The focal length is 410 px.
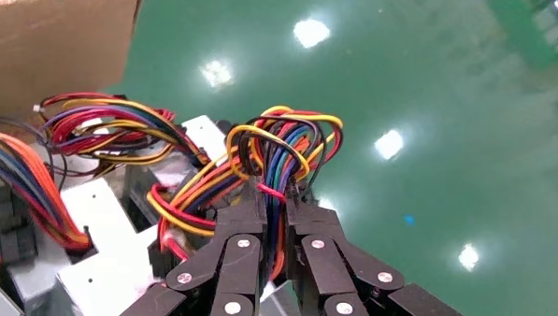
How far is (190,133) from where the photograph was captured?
0.401 meters

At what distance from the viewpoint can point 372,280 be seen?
0.325ft

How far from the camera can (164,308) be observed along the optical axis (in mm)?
86

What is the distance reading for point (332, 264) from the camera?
10.4 centimetres

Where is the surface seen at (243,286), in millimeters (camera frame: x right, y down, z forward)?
(-8, 30, 93)

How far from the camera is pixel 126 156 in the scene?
1.158 feet

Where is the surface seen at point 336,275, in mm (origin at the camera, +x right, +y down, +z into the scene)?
(14, 29, 100)

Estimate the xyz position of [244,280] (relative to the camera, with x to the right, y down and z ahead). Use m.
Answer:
(-0.008, 0.029, 0.095)

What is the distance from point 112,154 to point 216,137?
10.3 cm

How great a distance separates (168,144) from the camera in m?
0.362

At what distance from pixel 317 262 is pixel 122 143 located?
0.974ft

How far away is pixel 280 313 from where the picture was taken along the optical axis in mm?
404

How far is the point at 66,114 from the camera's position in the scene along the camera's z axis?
1.038ft

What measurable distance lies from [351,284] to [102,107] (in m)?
0.289

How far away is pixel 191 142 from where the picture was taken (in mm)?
366

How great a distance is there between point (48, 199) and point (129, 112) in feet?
0.308
